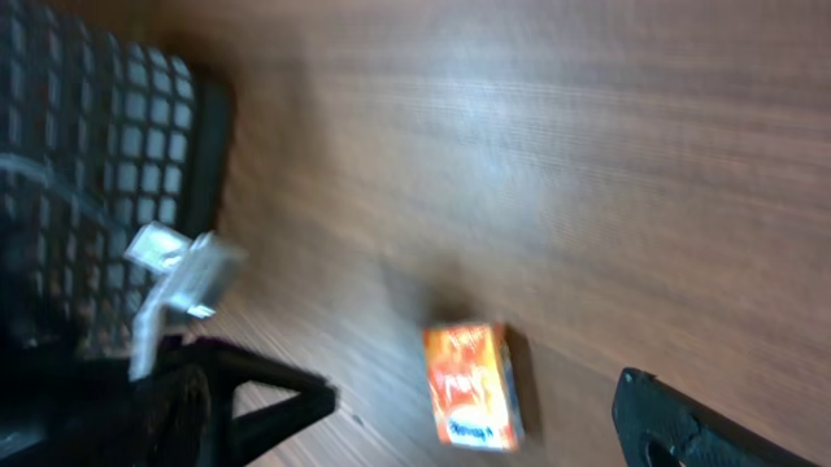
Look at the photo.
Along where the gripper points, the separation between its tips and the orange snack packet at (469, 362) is 13 centimetres.
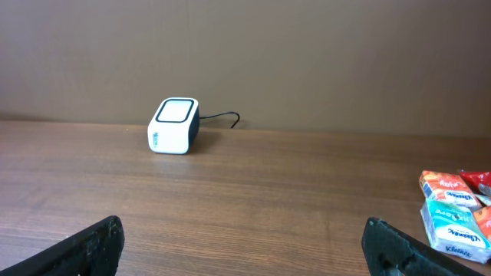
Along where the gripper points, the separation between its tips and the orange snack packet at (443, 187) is 23 centimetres.
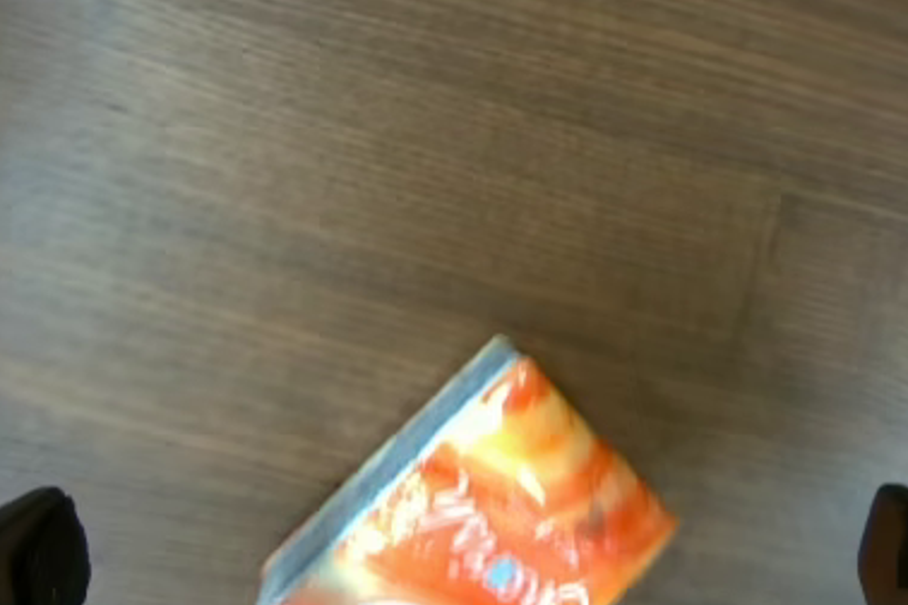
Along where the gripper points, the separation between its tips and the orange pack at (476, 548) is 4 centimetres.
